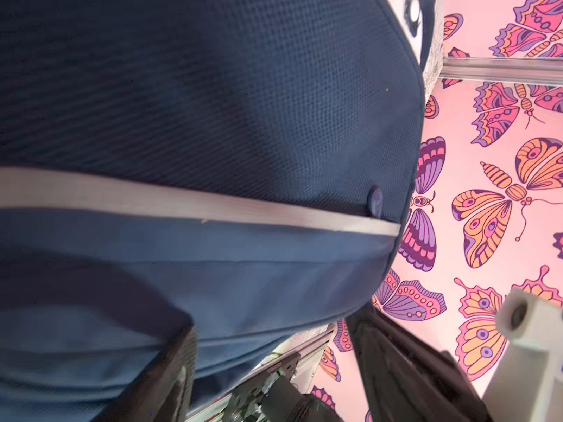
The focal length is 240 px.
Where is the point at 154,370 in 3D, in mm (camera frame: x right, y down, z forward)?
(-38, 45, 71)

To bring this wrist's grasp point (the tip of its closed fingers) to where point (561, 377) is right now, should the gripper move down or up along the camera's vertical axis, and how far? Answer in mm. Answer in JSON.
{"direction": "down", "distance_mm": 35}

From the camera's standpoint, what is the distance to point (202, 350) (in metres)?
0.108

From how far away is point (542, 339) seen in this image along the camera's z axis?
13.6cm

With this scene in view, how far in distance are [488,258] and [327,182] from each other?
61.0 cm

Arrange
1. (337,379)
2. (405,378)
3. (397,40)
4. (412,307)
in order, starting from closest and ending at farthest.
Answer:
(405,378)
(397,40)
(412,307)
(337,379)

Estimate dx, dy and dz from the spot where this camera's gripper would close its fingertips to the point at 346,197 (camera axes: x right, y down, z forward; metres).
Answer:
(0.035, -0.056, 0.032)

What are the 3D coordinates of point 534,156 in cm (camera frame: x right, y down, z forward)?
(55.1, -11.1, 51.2)

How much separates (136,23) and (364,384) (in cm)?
14.1

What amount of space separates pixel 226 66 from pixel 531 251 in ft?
2.263

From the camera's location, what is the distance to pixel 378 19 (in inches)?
3.60

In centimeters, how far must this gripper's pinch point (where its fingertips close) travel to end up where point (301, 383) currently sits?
62.4

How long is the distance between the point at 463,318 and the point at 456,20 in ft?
2.011

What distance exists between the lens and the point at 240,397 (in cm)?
36.0

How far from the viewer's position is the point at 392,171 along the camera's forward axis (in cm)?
15.4

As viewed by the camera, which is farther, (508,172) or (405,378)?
(508,172)

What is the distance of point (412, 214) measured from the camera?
0.624m

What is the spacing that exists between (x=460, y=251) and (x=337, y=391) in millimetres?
457

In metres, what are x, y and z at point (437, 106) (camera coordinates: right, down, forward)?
(0.423, -0.268, 0.637)

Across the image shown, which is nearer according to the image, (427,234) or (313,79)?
(313,79)

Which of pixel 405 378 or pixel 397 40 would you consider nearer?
pixel 405 378

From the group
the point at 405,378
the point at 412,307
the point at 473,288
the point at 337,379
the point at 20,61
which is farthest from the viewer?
the point at 337,379

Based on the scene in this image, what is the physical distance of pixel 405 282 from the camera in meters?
0.603

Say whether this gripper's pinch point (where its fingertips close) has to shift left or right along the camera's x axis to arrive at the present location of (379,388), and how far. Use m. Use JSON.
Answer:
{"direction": "right", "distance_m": 0.035}

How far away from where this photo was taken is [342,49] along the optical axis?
8.3cm

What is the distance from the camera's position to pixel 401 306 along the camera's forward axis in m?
0.597

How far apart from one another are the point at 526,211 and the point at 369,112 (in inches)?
24.51
